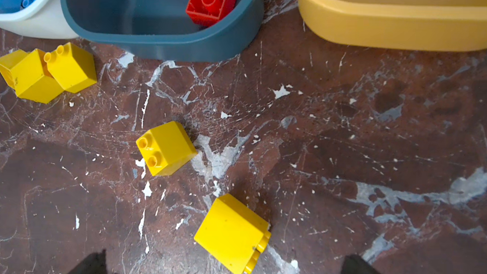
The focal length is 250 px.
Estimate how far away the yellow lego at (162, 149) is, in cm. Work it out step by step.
Actual span ≈ 3.8 cm
Edge pixels: (145, 160), (187, 136)
Apparent span = √((187 - 145)² + (160 - 136)²) = 48 px
Depth = focal length × actual span / apparent span = 250 × 3.8 / 48 = 19.8 cm
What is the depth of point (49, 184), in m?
0.259
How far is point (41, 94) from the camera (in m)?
0.260
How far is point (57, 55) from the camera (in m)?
0.234
